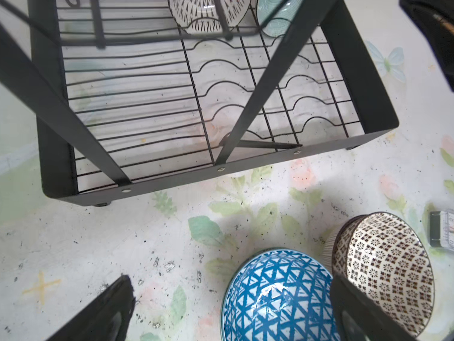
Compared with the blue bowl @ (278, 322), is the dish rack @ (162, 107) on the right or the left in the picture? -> left
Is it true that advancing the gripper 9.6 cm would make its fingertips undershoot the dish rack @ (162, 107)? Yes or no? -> yes
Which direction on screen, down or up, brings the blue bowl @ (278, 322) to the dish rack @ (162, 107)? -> up
